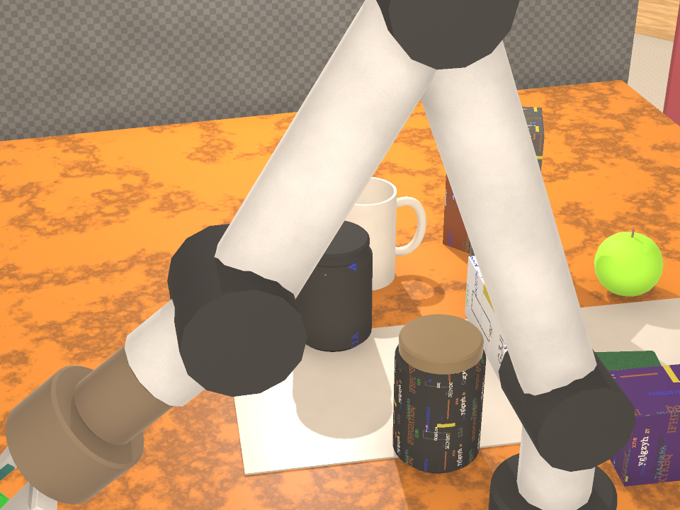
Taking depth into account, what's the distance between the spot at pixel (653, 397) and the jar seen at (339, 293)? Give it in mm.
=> 315
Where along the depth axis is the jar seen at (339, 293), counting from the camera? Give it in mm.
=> 1093
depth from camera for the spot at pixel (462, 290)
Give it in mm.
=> 1238
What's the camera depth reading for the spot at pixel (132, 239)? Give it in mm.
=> 1342
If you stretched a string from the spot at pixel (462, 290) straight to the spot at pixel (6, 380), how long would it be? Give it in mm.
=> 492
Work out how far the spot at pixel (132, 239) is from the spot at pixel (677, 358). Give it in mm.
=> 641
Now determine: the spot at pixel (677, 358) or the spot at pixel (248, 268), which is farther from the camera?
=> spot at pixel (677, 358)
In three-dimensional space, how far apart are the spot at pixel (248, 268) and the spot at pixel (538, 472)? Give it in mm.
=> 330
